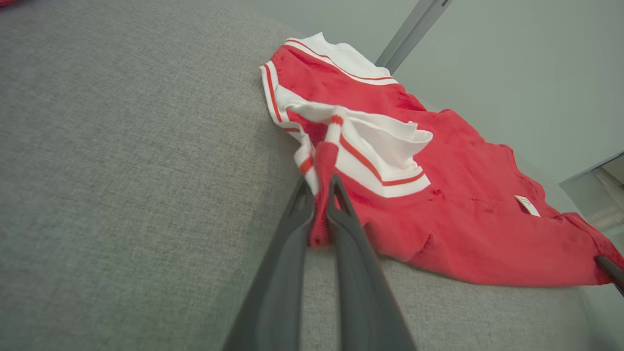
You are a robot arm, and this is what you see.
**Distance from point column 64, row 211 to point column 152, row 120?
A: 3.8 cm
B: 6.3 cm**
B: 6.3 cm

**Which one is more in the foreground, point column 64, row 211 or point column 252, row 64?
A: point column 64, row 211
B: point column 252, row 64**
A: point column 64, row 211

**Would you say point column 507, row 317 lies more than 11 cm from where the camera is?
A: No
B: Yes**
B: Yes

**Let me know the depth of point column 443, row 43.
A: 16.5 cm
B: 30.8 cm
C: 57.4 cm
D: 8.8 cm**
C: 57.4 cm

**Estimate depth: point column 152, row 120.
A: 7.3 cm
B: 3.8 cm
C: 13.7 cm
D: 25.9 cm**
C: 13.7 cm

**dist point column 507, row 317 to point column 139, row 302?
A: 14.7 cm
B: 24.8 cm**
B: 24.8 cm

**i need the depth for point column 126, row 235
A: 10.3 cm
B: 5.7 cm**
A: 10.3 cm

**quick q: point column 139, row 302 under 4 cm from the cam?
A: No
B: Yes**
A: No

